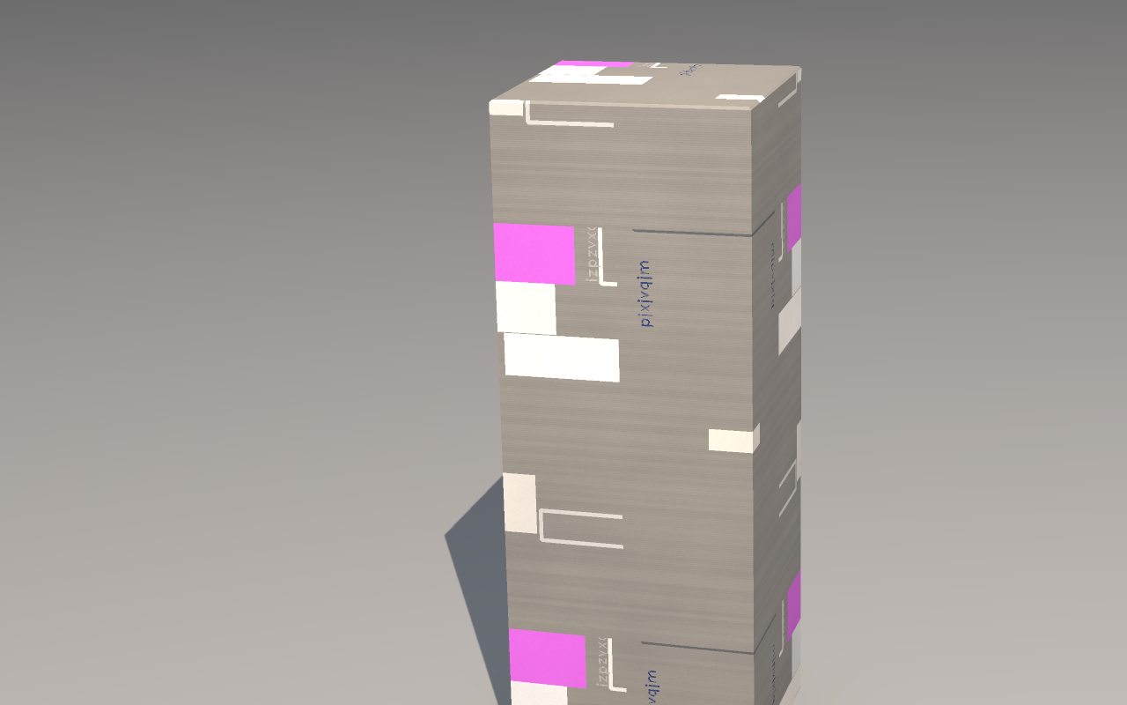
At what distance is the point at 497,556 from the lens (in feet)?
2.918

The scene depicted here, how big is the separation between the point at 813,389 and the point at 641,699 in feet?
1.288

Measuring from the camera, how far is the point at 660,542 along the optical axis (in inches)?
27.28

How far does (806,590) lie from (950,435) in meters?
0.188

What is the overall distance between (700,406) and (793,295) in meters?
0.063

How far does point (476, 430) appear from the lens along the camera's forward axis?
1.036m

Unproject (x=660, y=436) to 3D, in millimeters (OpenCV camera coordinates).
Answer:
(29, 25, 683)

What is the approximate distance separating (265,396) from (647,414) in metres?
0.443

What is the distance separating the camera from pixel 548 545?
0.704 metres

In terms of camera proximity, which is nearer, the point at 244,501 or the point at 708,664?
the point at 708,664

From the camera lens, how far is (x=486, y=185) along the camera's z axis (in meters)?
1.521

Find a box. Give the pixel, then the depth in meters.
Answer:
(651,382), 0.679 meters

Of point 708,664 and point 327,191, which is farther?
point 327,191

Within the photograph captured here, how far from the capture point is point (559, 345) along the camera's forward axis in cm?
68.5

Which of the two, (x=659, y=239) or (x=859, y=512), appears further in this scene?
(x=859, y=512)

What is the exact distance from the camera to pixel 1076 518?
2.988 feet

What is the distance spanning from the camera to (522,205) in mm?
676

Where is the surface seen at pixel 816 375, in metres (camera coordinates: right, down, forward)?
(0.120, 0.011, 1.100)
